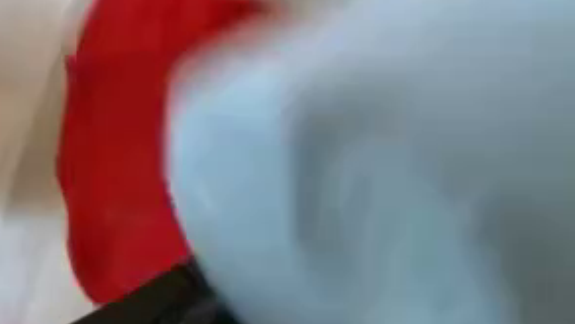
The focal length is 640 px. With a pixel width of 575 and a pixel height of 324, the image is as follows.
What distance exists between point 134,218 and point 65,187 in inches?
1.23

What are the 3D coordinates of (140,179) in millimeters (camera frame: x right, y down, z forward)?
(-46, 5, 220)

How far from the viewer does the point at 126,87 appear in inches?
8.80

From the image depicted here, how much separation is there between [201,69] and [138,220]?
53 millimetres

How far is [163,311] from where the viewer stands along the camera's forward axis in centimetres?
6.8

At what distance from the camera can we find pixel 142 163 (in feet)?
0.72

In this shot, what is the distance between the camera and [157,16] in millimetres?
219

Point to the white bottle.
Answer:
(566, 73)

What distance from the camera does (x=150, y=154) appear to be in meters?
0.22

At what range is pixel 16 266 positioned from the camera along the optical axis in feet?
0.80

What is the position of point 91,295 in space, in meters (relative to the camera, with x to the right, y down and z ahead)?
(-0.062, 0.043, 0.228)

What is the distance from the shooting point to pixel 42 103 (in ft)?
0.80

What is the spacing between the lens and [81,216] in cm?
23.1
